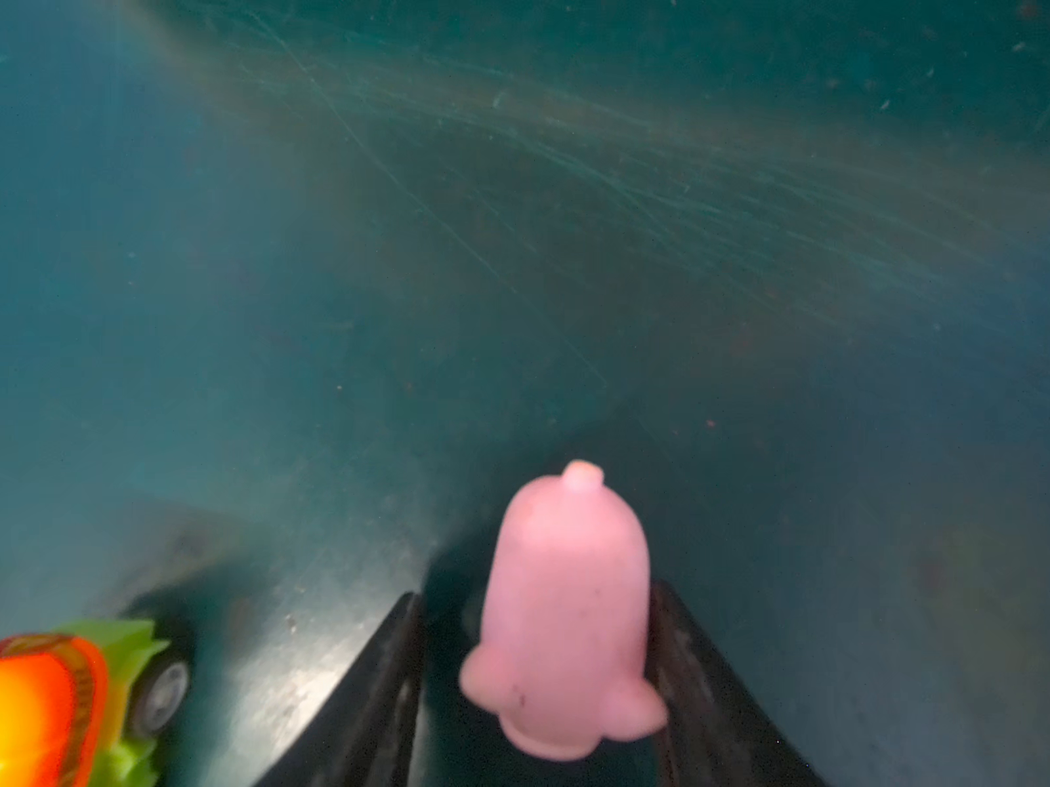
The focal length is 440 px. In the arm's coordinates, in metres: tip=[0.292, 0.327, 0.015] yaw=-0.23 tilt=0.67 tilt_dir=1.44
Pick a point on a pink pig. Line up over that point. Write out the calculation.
Pink pig: pixel (567, 579)
Going straight down, the gripper lands at: (521, 613)
Offset right in the picture ≈ 0.010 m
Offset up in the picture ≈ 0.010 m
Picture right, in the arm's axes = (cos(yaw), sin(yaw)) = (cos(-0.23), sin(-0.23)) = (0.974, -0.228)
Picture up, in the arm's axes = (-sin(yaw), cos(yaw)) = (0.228, 0.974)
Move = offset right * picture right + offset up * picture up = 0.010 * (0.974, -0.228) + 0.010 * (0.228, 0.974) = (0.012, 0.007) m
New position = tip + move = (0.292, 0.327) + (0.012, 0.007) = (0.304, 0.334) m
Length of the move = sqrt(0.012^2 + 0.007^2) = 0.014 m
Lined up before moving (within 0.02 m)? 0.014 < 0.02, so yes
